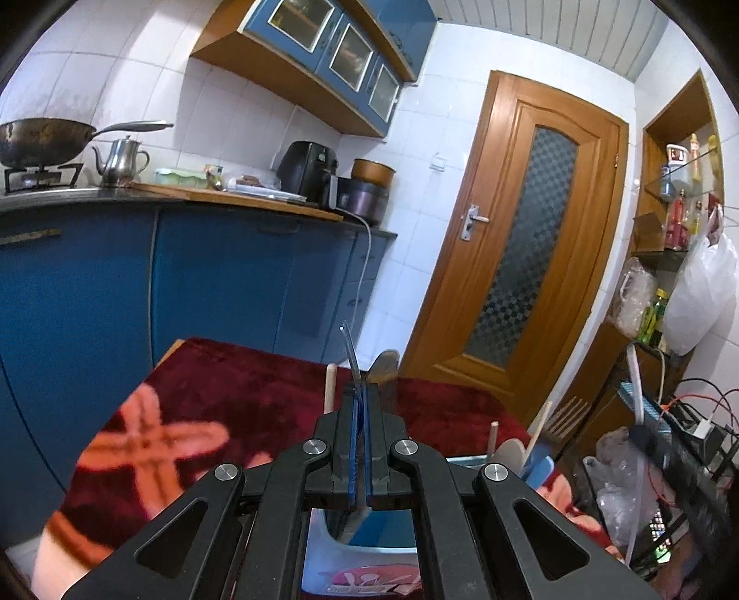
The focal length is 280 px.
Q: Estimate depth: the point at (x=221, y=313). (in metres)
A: Looks like 0.687 m.
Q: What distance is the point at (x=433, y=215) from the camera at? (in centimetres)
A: Somewhere near 140.4 cm.
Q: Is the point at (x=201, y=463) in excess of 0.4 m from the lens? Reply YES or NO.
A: NO
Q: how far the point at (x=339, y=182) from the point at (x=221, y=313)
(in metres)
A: I'd say 0.933 m.
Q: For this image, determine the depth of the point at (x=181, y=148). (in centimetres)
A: Roughly 75.2 cm.
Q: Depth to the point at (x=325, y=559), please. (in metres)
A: Looks like 0.105 m.
